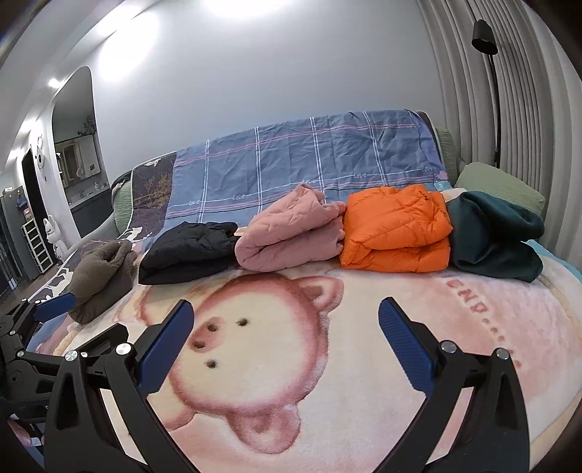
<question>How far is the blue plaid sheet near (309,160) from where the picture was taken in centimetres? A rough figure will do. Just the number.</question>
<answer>108</answer>
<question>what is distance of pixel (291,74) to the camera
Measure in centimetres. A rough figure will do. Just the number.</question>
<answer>107</answer>
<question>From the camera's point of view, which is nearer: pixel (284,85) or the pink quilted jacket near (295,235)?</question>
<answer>pink quilted jacket near (295,235)</answer>
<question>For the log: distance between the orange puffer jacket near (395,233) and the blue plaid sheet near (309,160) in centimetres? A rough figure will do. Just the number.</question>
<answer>82</answer>
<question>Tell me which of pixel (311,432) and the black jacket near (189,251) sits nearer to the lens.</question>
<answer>pixel (311,432)</answer>
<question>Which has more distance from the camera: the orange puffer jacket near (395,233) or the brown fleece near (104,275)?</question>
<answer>brown fleece</answer>
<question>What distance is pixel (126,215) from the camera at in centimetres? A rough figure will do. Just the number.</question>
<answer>131</answer>
